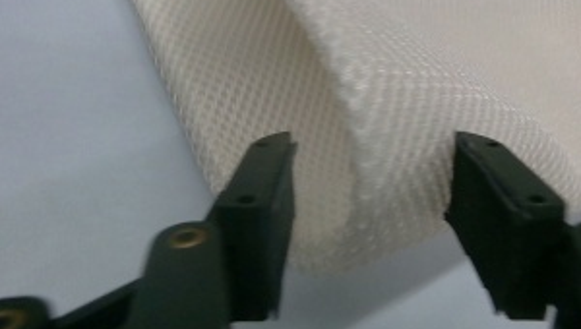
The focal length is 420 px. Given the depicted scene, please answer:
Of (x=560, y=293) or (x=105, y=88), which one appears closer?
(x=560, y=293)

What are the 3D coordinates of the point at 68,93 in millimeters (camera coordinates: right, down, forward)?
(-85, -28, 169)

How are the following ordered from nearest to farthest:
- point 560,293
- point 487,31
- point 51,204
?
point 560,293
point 51,204
point 487,31

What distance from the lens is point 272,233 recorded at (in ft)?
0.257

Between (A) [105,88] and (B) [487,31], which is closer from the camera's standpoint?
(A) [105,88]

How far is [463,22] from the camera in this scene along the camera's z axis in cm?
22.9

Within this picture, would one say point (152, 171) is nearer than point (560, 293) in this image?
No

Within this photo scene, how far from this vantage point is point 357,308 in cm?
15.5

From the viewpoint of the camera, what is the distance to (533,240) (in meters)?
0.069

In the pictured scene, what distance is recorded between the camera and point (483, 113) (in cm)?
11.7

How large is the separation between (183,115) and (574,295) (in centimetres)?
14.1

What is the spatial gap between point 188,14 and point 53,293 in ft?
0.379

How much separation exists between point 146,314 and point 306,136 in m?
0.106

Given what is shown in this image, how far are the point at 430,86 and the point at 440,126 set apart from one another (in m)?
0.011

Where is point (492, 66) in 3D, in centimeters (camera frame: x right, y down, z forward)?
(11.1, -5.3, 21.7)

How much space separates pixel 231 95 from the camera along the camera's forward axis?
16.5 cm

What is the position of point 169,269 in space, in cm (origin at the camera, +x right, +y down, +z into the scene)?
(-1.8, 1.6, 6.7)

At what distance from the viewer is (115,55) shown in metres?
0.179

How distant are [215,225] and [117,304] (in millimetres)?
19

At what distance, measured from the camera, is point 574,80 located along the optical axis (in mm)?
220

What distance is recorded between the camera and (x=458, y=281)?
0.166 m

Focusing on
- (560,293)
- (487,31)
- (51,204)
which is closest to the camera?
(560,293)
